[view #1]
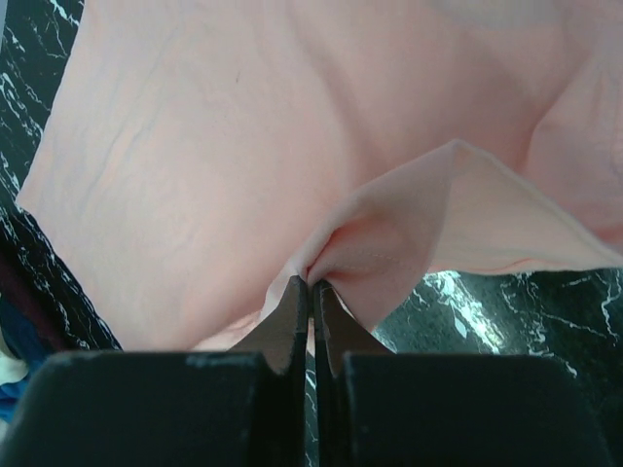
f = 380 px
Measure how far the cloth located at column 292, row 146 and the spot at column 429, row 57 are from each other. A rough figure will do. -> approx. 12 centimetres
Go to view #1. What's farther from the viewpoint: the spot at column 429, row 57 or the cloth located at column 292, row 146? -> the cloth located at column 292, row 146
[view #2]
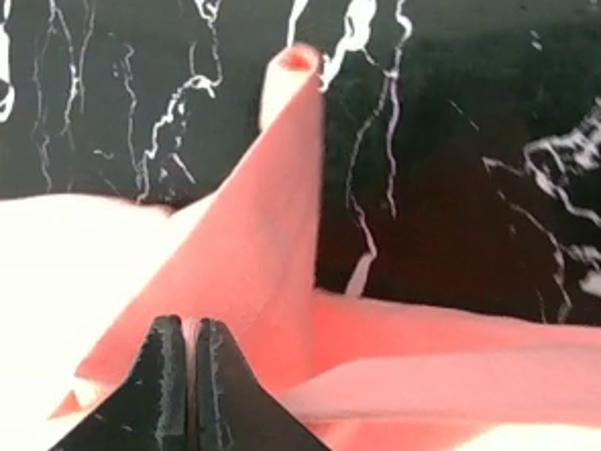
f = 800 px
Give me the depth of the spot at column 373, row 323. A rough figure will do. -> approx. 27 centimetres
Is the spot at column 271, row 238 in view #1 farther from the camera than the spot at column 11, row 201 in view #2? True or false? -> false
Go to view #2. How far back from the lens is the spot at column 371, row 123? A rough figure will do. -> approx. 28 centimetres
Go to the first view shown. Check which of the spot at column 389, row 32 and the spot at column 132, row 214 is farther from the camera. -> the spot at column 132, row 214
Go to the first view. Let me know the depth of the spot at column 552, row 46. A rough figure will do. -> approx. 20 centimetres
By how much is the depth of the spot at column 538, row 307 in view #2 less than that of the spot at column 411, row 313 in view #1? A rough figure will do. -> 4 centimetres
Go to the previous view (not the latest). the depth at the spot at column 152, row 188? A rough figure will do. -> approx. 41 centimetres
